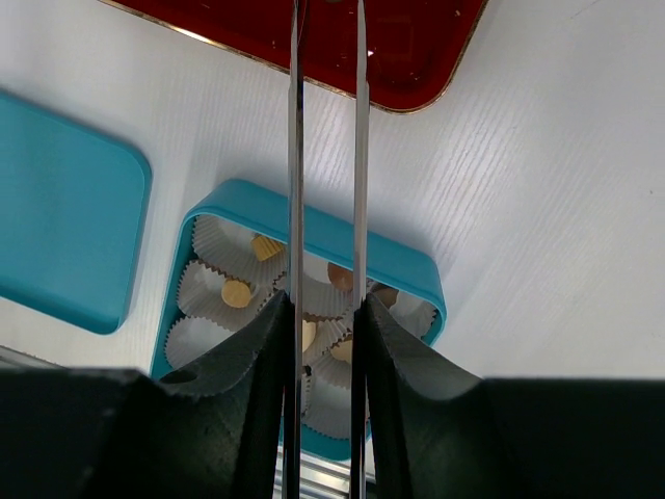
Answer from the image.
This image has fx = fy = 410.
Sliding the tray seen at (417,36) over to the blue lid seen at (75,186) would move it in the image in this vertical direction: down.
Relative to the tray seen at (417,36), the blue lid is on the left in the image.
